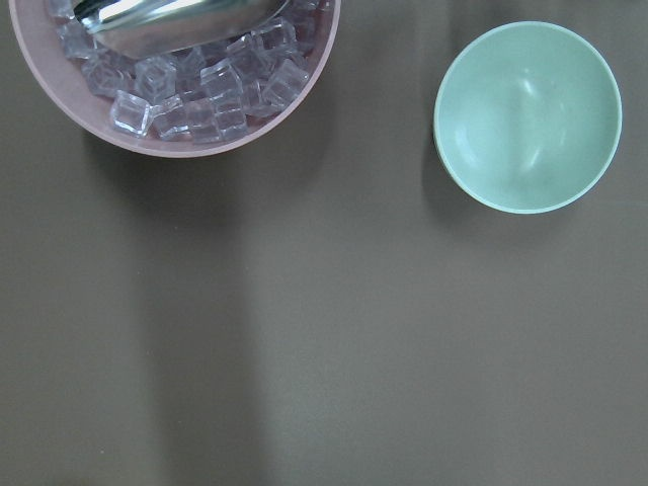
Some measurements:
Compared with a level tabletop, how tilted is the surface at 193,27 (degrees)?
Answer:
58 degrees
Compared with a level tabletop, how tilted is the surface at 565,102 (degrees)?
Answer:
61 degrees
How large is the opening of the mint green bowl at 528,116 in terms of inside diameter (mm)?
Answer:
127mm
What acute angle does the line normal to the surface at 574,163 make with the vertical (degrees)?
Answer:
62 degrees
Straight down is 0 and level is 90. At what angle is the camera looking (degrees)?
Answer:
4 degrees
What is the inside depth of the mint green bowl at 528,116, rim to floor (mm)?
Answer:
49mm
